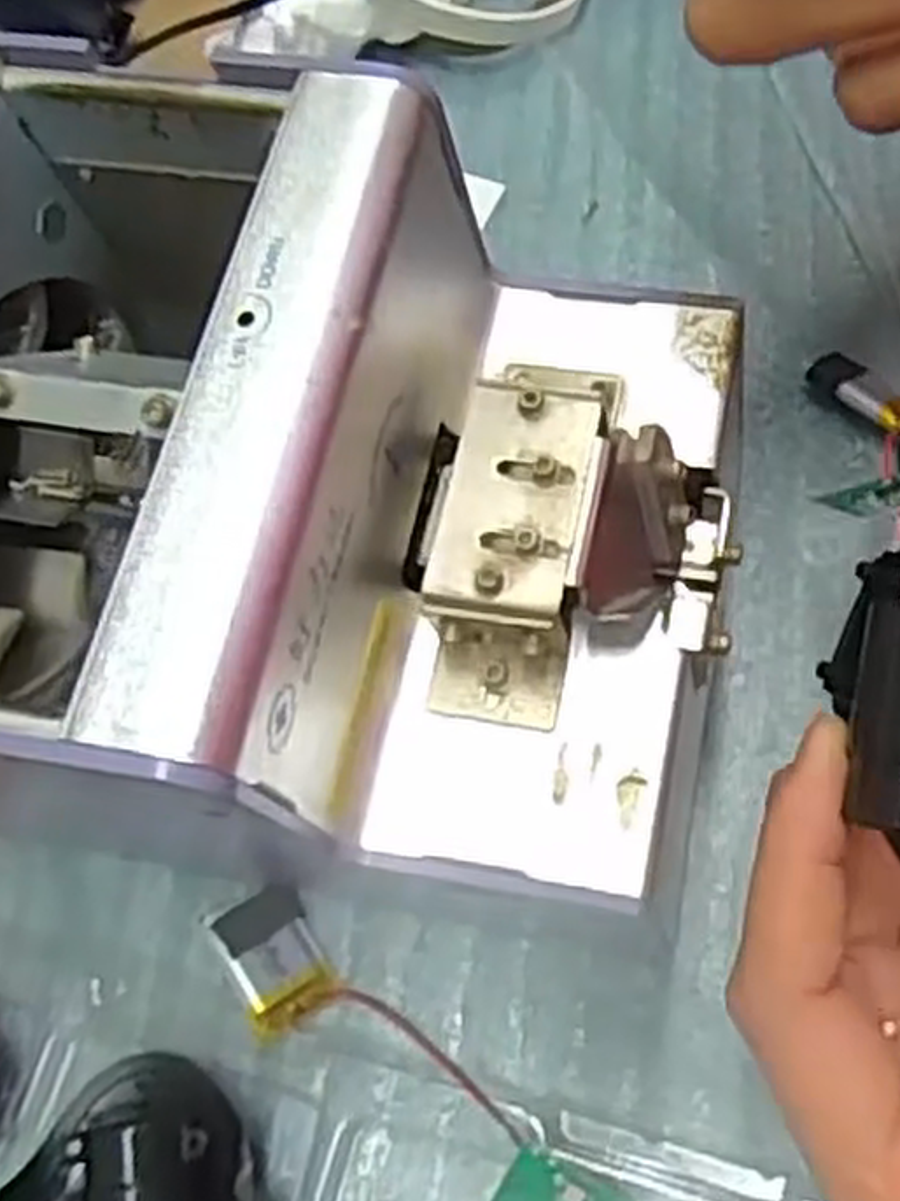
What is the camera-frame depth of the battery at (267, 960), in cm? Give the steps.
Edges: (244, 898), (306, 1021)
Actual span across the view ≈ 3.1 cm
Span in the image = sqrt((306 - 244)^2 + (1021 - 898)^2) = 138 px
Focal length ≈ 1300 px
Depth = focal length * actual span / span in the image = 1300 * 3.1 / 138 = 29.2 cm
